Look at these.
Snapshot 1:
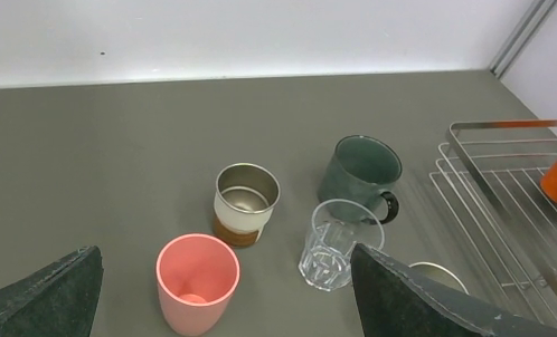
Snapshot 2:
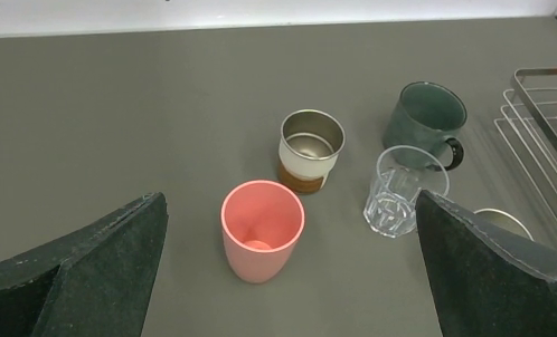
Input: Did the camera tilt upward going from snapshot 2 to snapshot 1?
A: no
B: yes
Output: B
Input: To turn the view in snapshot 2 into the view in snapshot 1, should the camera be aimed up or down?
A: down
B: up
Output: B
